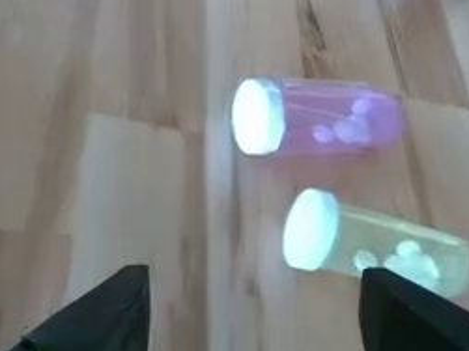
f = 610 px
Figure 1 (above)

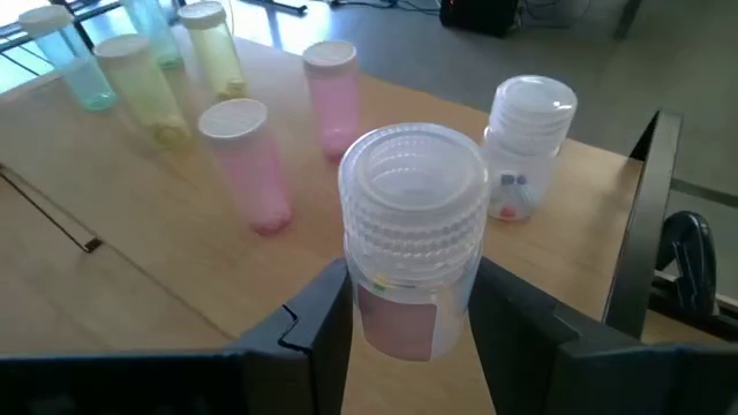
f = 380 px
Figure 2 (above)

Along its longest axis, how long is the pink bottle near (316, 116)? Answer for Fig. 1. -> around 6.7 centimeters
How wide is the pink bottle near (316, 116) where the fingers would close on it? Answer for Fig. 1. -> around 2.7 centimeters
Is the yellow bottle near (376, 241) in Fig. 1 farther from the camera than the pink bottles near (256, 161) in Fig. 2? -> yes
